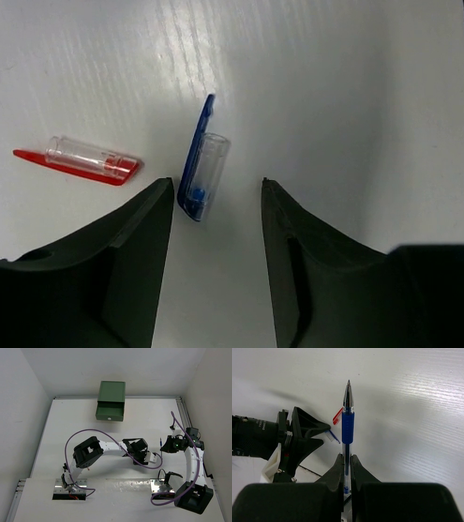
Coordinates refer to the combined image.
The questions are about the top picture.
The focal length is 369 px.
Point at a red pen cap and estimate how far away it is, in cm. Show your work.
Position in the image: (82, 161)
Opposite edges: (73, 175), (82, 142)
Apparent size = √((82 − 73)² + (175 − 142)²) = 34 px
Physical size ≈ 1.5 cm
Distance from the camera = focal length × physical size / apparent size = 369 × 1.5 / 34 = 16.3 cm
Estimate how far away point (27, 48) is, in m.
0.14
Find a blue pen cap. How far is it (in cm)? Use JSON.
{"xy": [200, 163], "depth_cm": 14.9}
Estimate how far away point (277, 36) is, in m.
0.14
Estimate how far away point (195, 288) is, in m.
0.16
